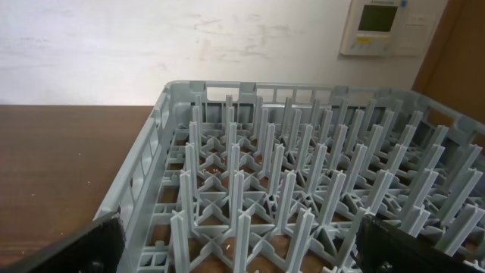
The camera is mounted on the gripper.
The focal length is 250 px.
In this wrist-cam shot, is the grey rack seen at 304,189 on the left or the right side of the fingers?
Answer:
Right
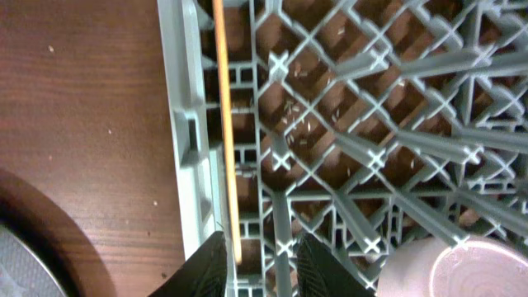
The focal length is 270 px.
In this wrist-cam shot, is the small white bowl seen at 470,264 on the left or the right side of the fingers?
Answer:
Right
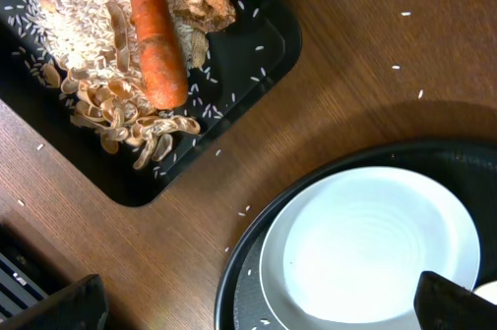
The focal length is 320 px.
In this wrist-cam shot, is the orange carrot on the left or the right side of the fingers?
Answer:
Left
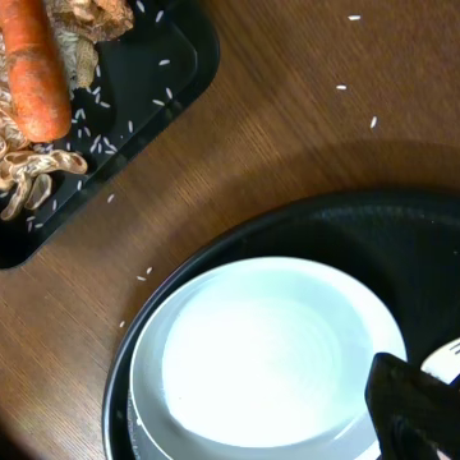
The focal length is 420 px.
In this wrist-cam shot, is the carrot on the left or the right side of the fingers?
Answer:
Left
